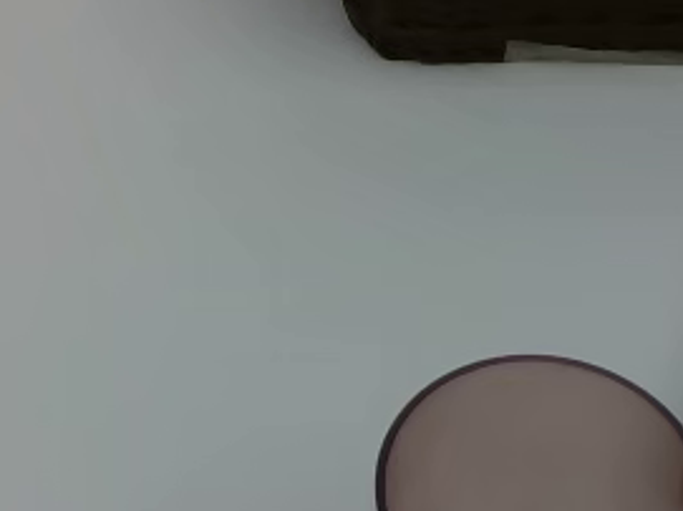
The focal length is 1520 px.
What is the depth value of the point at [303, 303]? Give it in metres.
0.451 metres
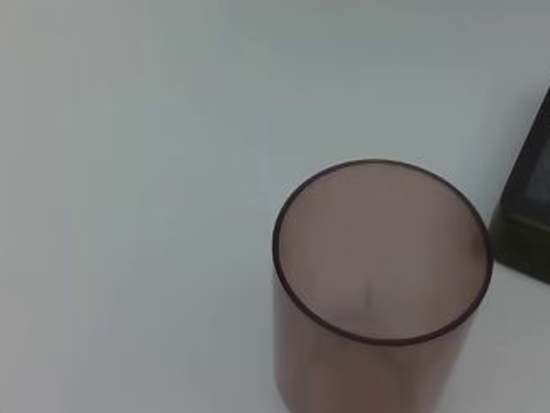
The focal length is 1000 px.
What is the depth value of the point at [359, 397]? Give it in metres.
0.322 metres
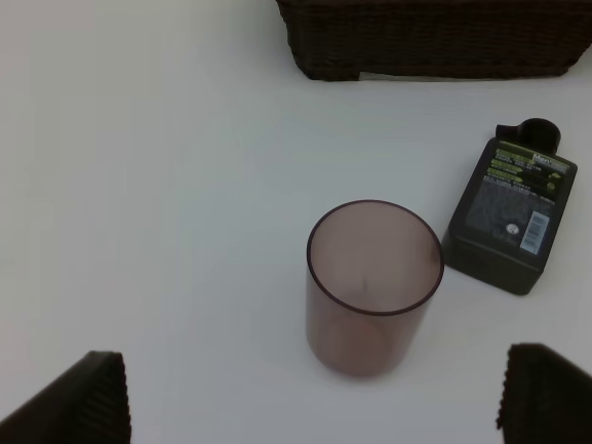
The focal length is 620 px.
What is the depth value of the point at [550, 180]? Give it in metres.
0.413 metres
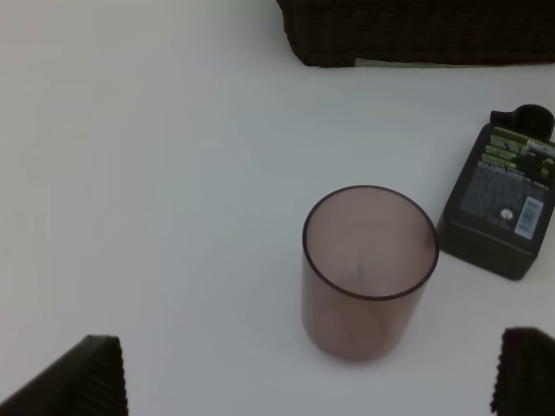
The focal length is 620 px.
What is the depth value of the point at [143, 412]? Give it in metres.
0.346 metres
